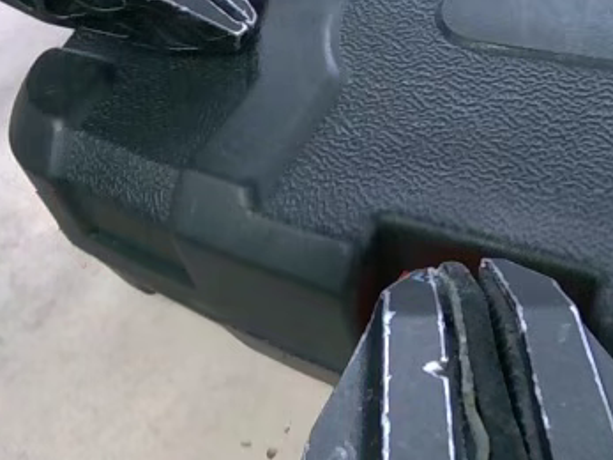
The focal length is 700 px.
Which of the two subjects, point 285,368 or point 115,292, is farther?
point 115,292

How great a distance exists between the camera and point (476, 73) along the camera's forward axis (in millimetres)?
125

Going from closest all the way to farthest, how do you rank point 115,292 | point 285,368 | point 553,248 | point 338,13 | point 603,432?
point 603,432
point 553,248
point 338,13
point 285,368
point 115,292

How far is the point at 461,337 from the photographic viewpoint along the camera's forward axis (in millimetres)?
74

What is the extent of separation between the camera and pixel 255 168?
0.404 feet

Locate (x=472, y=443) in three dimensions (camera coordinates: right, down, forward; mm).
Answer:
(15, 19, 62)

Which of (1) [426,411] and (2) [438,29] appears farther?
(2) [438,29]

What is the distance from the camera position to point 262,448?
159 mm

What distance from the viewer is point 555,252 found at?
9.6cm

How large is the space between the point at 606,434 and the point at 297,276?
6.2 centimetres

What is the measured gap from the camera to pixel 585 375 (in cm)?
6.6

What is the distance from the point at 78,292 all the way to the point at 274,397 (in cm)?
6.7

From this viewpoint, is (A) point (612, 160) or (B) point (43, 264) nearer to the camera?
(A) point (612, 160)

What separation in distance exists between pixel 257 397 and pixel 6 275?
88 mm

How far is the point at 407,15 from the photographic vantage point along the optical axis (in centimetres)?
14.0

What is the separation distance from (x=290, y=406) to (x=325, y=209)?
0.07 m

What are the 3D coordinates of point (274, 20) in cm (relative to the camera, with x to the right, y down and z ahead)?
(-0.7, -4.4, 14.7)

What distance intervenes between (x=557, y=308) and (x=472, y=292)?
0.01 metres

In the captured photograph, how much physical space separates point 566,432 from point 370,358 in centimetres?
2.0

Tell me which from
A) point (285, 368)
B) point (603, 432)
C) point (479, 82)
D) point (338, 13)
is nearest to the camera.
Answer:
point (603, 432)

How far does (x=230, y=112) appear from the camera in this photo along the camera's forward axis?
0.440ft

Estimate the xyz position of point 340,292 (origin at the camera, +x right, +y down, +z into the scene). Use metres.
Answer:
(0.005, 0.010, 0.111)

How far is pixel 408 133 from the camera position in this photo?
0.393 feet
